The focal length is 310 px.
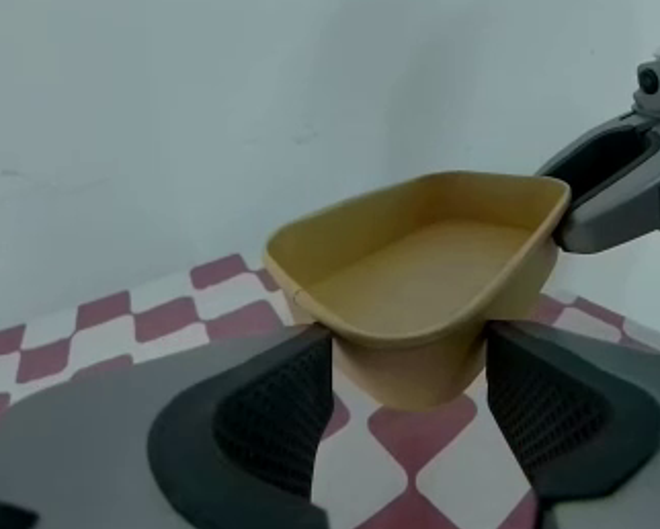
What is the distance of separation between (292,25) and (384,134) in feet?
0.983

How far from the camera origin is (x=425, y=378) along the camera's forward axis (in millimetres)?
99

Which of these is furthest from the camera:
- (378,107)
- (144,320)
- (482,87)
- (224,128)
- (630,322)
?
(224,128)

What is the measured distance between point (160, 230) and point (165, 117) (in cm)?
28.9

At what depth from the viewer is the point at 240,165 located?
0.733 meters

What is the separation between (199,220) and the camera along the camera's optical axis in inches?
34.44

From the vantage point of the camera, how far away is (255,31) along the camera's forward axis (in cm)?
53.9

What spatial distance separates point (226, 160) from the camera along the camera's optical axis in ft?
2.425

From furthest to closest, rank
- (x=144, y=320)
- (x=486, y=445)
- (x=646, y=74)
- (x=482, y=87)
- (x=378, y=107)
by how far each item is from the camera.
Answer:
(x=378, y=107)
(x=482, y=87)
(x=144, y=320)
(x=486, y=445)
(x=646, y=74)

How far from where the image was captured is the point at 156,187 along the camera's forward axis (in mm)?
776

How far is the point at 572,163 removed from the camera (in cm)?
16.2

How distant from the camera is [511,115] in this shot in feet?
1.587

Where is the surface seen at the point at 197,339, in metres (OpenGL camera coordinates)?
(-0.158, -0.093, -0.386)

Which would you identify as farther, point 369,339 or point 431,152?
point 431,152

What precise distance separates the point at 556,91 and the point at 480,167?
0.226m

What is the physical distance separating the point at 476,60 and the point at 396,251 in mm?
515

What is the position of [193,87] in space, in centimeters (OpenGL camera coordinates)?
(-34.6, 39.3, -65.3)

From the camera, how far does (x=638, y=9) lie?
26.4 cm

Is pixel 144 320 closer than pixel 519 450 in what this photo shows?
No

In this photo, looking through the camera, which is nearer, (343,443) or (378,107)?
(343,443)

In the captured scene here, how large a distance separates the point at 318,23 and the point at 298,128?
0.226 m

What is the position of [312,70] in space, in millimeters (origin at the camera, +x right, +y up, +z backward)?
(-52, 385, -553)

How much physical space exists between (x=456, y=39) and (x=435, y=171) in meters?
0.274
